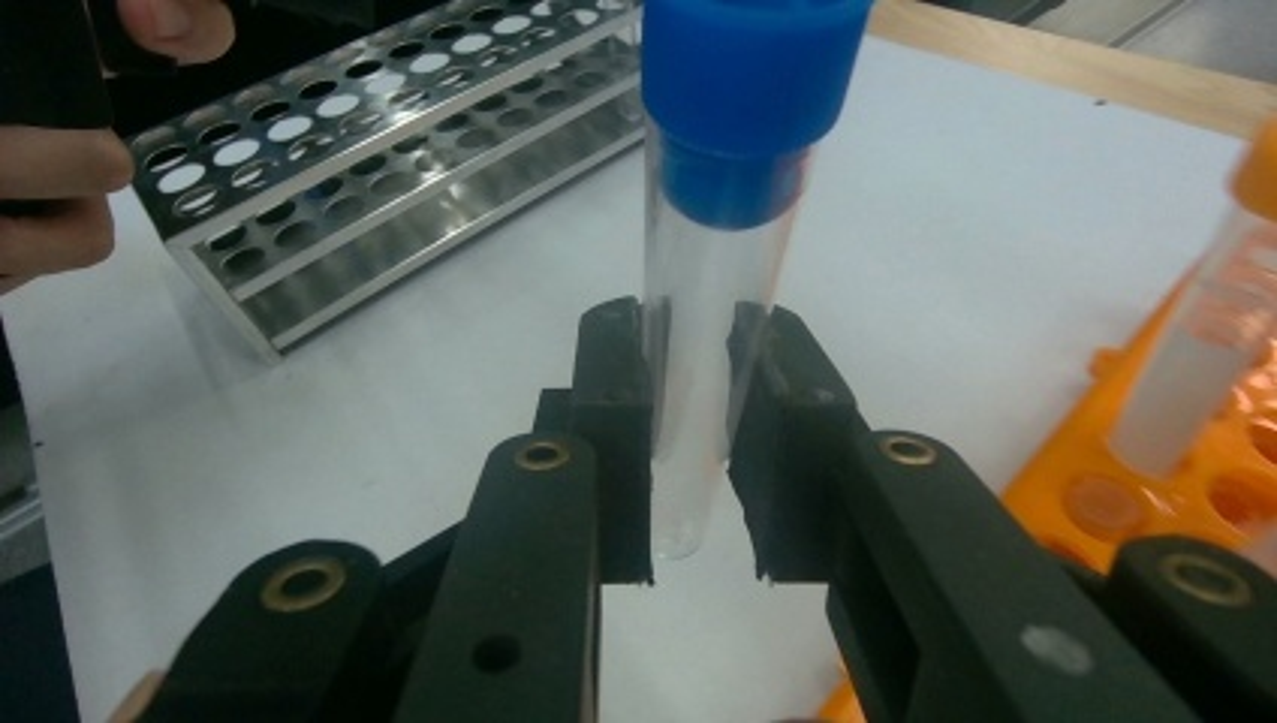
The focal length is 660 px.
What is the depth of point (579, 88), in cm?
32.5
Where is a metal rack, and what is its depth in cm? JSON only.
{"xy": [272, 191], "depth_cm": 25.2}
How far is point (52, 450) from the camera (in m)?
0.276
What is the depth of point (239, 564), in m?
0.228
